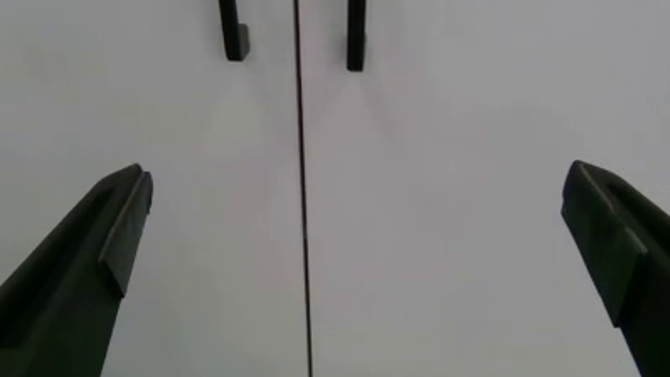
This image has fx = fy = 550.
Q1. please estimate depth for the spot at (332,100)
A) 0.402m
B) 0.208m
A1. A)

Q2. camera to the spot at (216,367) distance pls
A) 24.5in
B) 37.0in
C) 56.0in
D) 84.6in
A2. A)

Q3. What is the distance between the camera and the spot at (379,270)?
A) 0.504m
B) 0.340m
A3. A)

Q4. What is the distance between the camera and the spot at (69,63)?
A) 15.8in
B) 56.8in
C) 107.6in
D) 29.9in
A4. A)

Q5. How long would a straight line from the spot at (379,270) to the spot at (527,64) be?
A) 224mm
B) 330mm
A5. A)

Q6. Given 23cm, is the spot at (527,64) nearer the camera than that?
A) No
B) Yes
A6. A)

